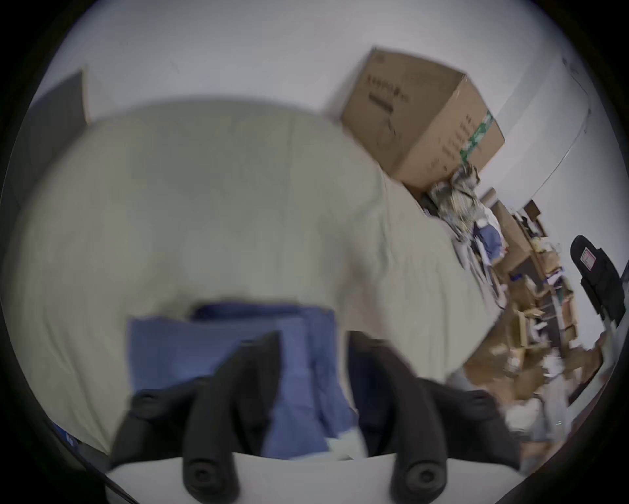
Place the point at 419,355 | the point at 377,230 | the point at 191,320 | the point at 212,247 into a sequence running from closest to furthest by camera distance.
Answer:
the point at 191,320, the point at 212,247, the point at 419,355, the point at 377,230

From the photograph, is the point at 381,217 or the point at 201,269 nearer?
the point at 201,269

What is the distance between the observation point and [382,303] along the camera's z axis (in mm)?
303

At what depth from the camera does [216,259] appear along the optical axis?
9.42 inches

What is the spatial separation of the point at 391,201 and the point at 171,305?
0.564 meters

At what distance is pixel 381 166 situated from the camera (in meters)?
0.653

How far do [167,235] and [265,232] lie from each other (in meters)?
0.160

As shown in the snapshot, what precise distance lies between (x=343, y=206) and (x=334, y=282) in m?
0.192

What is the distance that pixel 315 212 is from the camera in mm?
358

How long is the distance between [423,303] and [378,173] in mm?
462

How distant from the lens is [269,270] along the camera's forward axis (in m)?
0.261

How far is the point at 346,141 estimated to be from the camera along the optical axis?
665 mm

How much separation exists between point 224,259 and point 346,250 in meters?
0.206

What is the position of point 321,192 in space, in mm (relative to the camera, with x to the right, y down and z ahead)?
(14, -134, 401)

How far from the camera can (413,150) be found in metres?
0.516

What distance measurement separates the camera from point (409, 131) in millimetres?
505

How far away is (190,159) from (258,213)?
0.733 feet

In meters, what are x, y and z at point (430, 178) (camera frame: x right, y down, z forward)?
(0.484, -0.310, 0.640)

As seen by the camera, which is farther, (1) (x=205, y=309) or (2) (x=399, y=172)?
(2) (x=399, y=172)

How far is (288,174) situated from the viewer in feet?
1.299

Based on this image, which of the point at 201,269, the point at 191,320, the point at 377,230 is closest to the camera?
the point at 191,320

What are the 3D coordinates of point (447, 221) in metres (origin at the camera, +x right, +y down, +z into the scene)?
(0.514, -0.120, 0.592)
